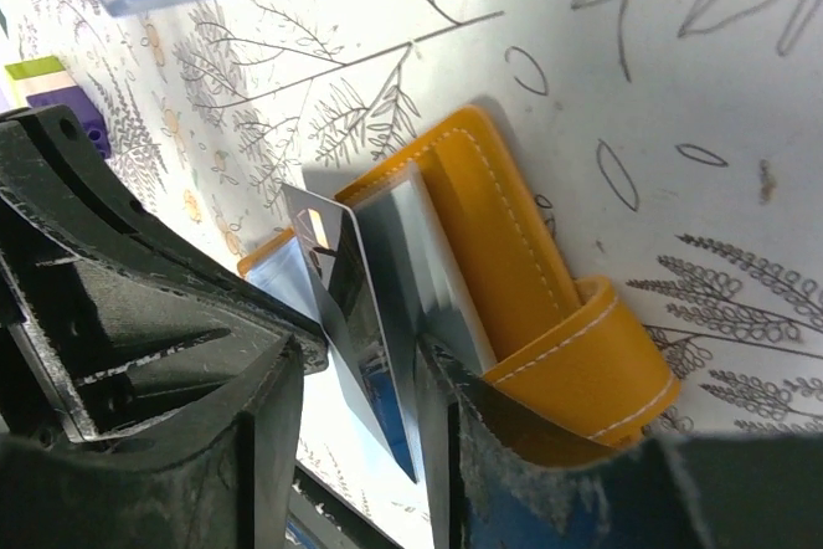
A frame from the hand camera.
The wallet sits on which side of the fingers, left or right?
right
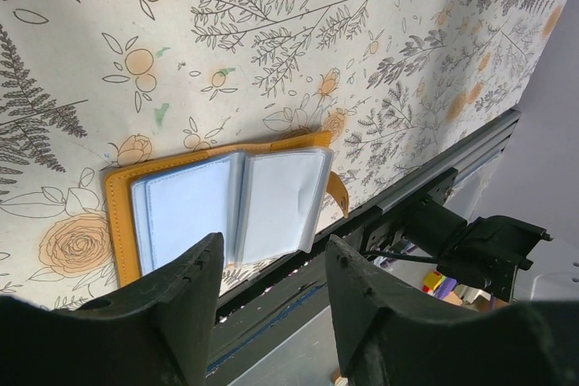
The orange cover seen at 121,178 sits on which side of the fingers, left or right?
left
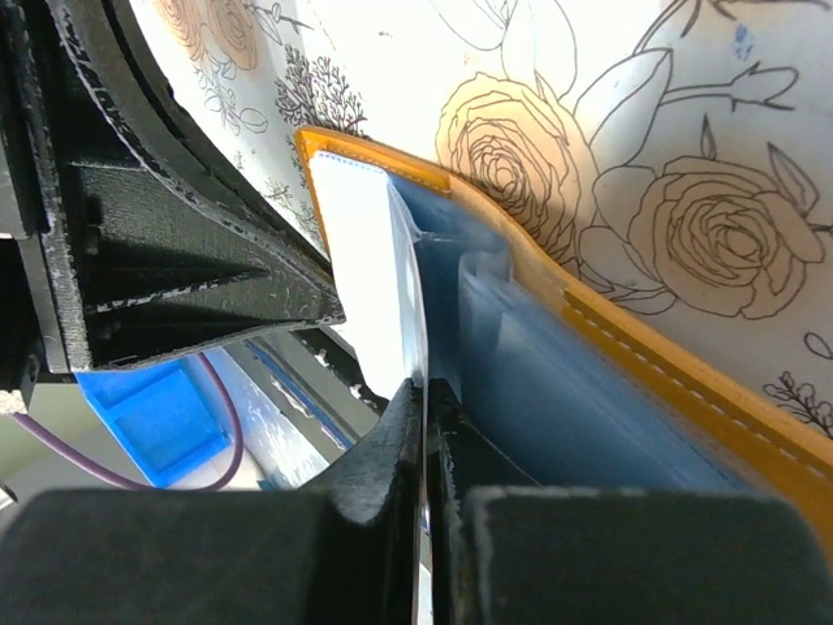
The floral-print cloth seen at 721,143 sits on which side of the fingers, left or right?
right
